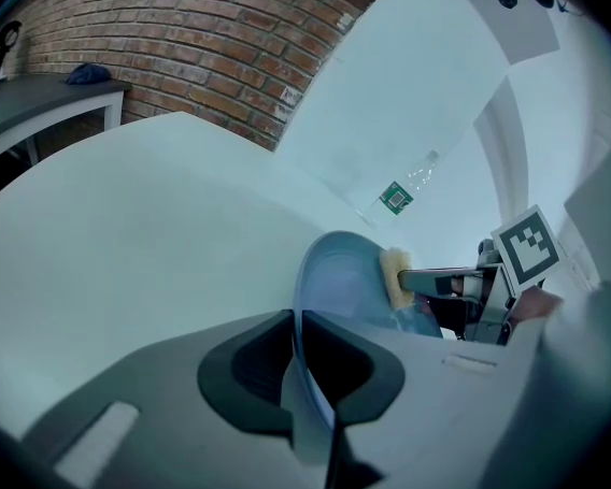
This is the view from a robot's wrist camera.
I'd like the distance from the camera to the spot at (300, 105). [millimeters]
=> Looks like 287mm.
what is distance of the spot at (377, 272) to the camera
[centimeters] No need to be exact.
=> Looks like 22cm.
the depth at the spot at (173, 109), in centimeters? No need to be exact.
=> About 35cm.
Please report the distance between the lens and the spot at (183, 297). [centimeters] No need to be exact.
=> The depth is 9cm.
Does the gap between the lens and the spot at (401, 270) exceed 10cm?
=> Yes
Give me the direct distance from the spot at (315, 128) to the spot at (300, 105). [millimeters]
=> My estimate is 61mm.
